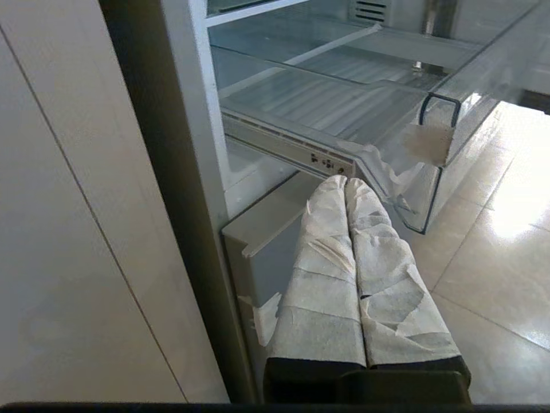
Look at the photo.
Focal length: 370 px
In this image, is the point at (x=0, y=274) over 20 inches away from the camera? No
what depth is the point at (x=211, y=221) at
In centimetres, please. 42.4 centimetres
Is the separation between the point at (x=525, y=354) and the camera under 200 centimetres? Yes
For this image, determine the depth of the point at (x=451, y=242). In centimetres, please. 139.4 centimetres
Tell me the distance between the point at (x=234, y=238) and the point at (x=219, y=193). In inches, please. 2.2 inches
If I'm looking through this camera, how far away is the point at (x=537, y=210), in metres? 1.476 metres
